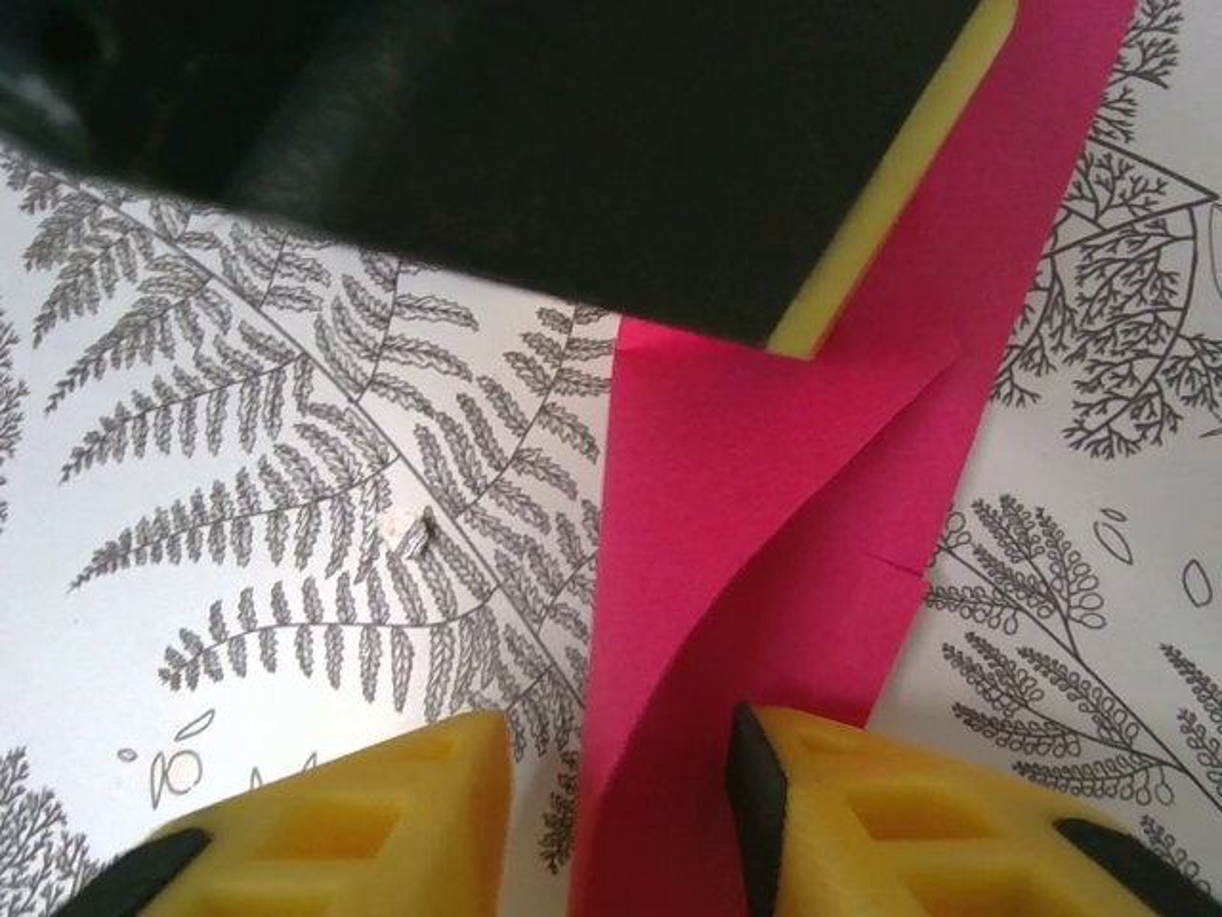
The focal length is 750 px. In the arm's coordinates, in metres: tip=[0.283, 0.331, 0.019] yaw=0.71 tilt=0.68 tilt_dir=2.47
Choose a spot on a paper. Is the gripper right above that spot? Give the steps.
Paper: at (764, 497)
Spot straight below the gripper: (626, 742)
Error right in the picture: about 0.019 m
Error up in the picture: about 0.030 m
Picture right, in the arm's axes = (cos(yaw), sin(yaw)) = (cos(0.71), sin(0.71)) = (0.758, 0.652)
Picture up, in the arm's axes = (-sin(yaw), cos(yaw)) = (-0.652, 0.758)
Move = error right * picture right + error up * picture up = 0.019 * (0.758, 0.652) + 0.030 * (-0.652, 0.758) = (-0.005, 0.035) m
Target = tip + move = (0.283, 0.331) + (-0.005, 0.035) = (0.278, 0.366) m
Distance to move = sqrt((-0.005)^2 + 0.035^2) = 0.035 m
Lined up (within 0.02 m)? 0.035 >= 0.02, so no
